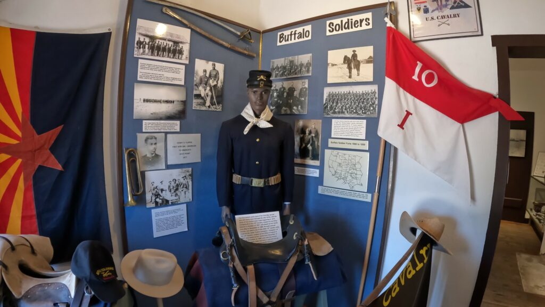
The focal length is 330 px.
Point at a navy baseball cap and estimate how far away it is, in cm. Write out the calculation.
Position in the image: (97, 270)
Endpoints: (80, 243), (116, 300)
Size in the image = √((116 - 80)² + (300 - 243)²) = 67 px
True size ≈ 26.9 cm
Depth = focal length × true size / size in the image = 330 × 26.9 / 67 = 132.5 cm
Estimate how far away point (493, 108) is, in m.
1.910
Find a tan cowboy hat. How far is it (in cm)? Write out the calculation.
Position in the image: (153, 272)
Endpoints: (121, 261), (183, 283)
Size in the image = √((183 - 121)² + (283 - 261)²) = 66 px
True size ≈ 30.9 cm
Depth = focal length × true size / size in the image = 330 × 30.9 / 66 = 154.5 cm
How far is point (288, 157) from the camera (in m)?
2.271
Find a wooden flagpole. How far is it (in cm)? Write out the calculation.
Position in the image: (378, 185)
Endpoints: (358, 306), (393, 2)
Size in the image = √((393 - 358)² + (306 - 2)²) = 306 px
True size ≈ 202.5 cm
Depth = focal length × true size / size in the image = 330 × 202.5 / 306 = 218.4 cm
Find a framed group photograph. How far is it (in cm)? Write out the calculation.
Position in the image: (162, 41)
Endpoints: (135, 35), (188, 48)
Size in the image = √((188 - 135)² + (48 - 35)²) = 55 px
True size ≈ 35.9 cm
Depth = focal length × true size / size in the image = 330 × 35.9 / 55 = 215.4 cm
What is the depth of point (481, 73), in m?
1.965
